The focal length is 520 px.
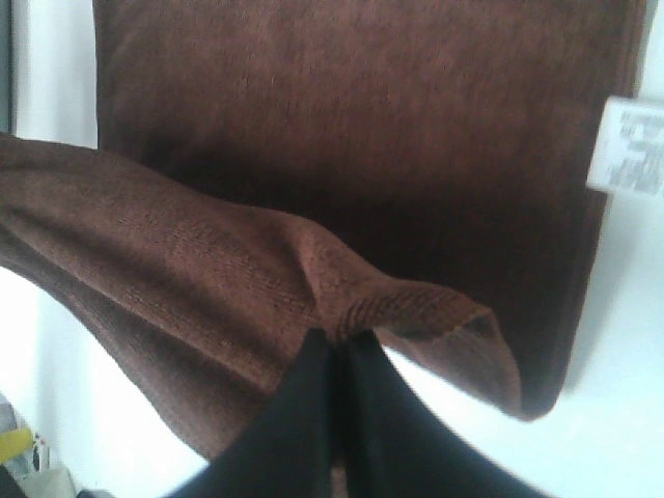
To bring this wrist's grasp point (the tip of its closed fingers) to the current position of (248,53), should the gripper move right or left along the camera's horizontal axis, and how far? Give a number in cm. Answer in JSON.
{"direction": "left", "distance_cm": 4.0}

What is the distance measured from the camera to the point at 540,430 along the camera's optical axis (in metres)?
0.194

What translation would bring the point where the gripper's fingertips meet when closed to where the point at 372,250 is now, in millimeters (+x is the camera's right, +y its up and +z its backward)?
(17, 23, -99)

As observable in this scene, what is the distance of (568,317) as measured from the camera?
179 mm

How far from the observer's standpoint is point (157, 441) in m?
0.376

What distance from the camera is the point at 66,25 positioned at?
0.387m

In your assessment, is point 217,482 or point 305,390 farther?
point 305,390

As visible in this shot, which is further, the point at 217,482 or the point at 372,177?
the point at 372,177

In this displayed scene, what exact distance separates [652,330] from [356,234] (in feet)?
0.366

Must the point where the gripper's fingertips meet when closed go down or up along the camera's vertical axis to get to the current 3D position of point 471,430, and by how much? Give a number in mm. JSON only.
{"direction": "down", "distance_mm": 49}

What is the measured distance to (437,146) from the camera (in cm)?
19.8

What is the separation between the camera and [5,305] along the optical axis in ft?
1.783

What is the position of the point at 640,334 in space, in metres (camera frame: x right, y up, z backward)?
(0.099, -0.033, -0.169)

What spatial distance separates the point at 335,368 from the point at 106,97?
305 mm

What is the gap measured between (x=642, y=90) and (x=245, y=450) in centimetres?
15.7

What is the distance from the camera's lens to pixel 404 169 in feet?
0.679

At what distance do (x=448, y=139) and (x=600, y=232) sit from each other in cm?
6.1

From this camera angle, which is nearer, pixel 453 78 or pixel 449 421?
pixel 453 78

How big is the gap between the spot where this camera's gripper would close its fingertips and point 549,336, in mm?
98

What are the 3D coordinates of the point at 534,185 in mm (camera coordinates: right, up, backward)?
(69, 16, -178)

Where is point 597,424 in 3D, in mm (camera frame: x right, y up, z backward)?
(91, -67, -181)

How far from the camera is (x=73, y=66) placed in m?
0.388

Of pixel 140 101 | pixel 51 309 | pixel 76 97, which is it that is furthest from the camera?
pixel 51 309

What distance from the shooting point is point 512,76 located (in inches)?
7.02

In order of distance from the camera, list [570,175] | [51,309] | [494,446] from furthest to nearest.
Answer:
[51,309] → [494,446] → [570,175]

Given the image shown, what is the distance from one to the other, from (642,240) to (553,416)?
0.071m

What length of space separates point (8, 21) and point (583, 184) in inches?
18.88
